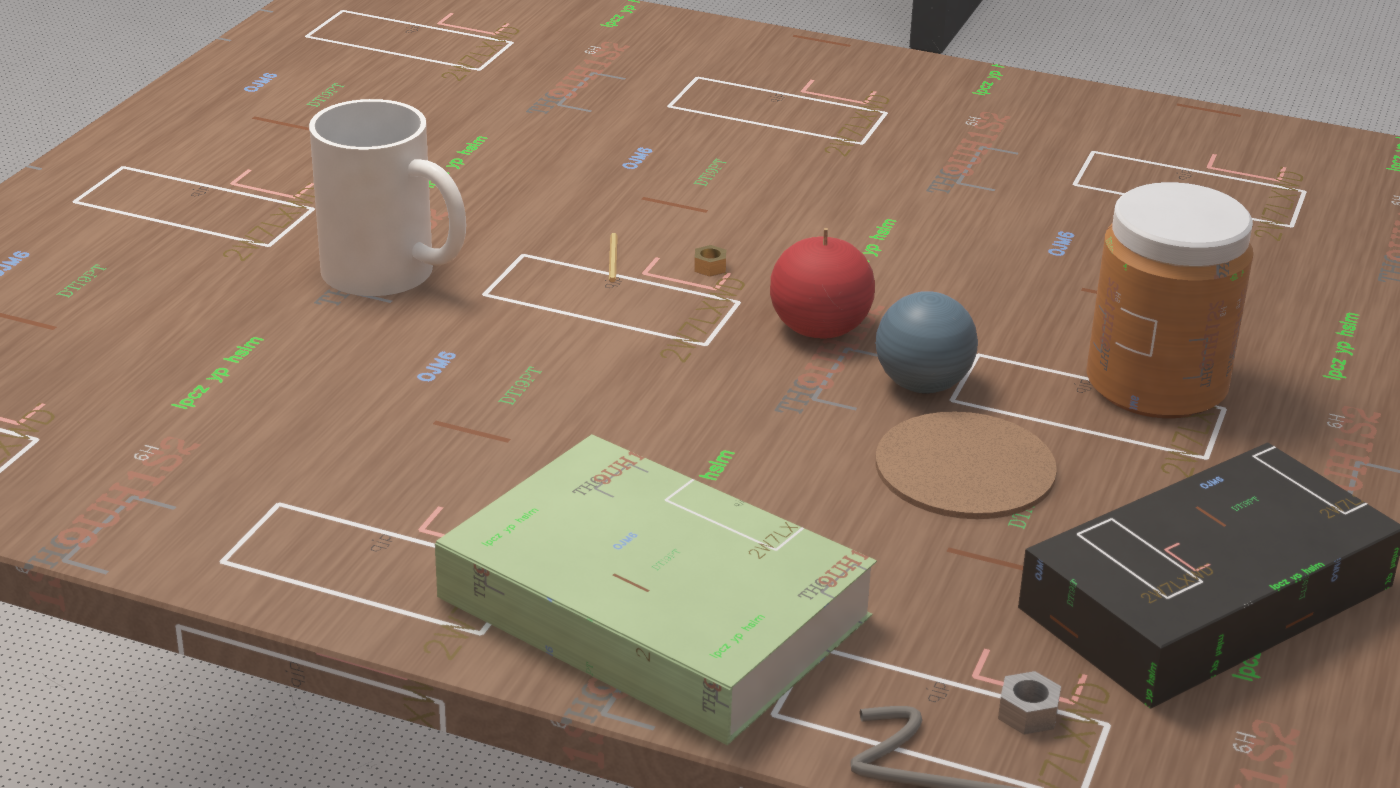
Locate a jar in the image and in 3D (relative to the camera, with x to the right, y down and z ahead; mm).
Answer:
(1170, 299), at (251, -50, 1182)

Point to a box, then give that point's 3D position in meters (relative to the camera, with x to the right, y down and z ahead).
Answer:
[1208,572], at (0.240, 0.084, 1.046)

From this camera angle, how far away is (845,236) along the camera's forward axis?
4.588 ft

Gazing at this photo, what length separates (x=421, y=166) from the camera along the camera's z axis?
1.282m

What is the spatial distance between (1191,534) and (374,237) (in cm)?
51.1

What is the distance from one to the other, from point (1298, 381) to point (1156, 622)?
0.305m

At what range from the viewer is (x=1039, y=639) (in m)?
1.060

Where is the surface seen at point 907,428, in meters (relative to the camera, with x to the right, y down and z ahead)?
(0.113, 0.019, 1.206)

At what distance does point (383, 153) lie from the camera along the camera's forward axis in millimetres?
1273

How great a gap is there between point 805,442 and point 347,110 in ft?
1.159

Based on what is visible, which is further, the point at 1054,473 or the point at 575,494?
the point at 1054,473

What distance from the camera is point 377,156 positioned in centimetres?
127.2

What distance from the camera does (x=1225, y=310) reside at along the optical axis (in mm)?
1192

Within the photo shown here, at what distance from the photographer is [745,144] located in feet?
4.942

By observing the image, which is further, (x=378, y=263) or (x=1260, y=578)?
(x=378, y=263)

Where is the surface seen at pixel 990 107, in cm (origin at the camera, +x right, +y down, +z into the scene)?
(20.5, -20.3, 156.6)

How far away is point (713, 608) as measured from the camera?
3.348ft

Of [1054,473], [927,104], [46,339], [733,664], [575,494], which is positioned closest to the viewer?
[733,664]

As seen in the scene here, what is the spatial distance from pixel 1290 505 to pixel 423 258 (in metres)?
0.524
